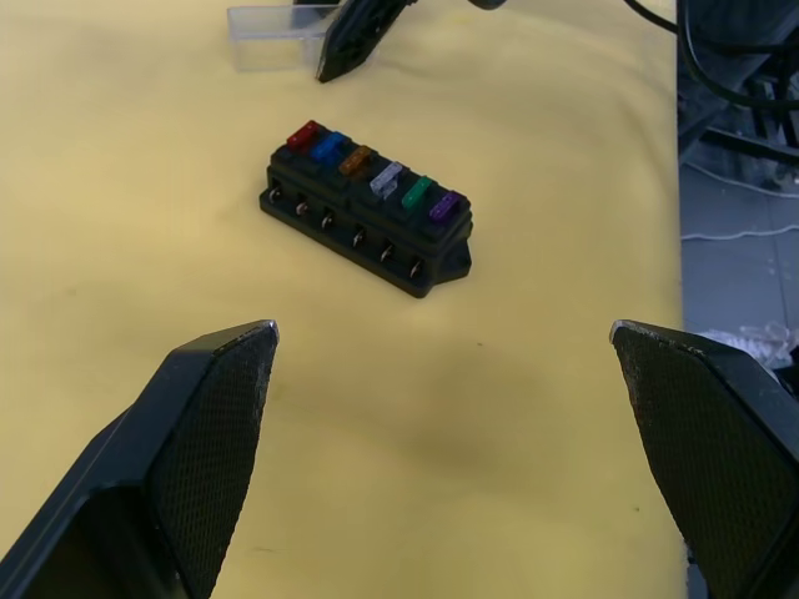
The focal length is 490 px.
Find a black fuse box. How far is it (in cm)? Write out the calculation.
Position in the image: (367, 206)
Endpoints: (270, 160), (469, 261)
Span in pixels = √((469 - 270)² + (261 - 160)²) = 223 px
Actual span ≈ 10.2 cm
Distance = focal length · actual span / span in pixels = 490 · 10.2 / 223 = 22.4 cm
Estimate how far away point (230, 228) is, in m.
0.234
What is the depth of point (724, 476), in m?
0.066
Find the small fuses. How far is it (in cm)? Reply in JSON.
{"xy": [356, 159], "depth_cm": 21.9}
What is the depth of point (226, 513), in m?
0.073
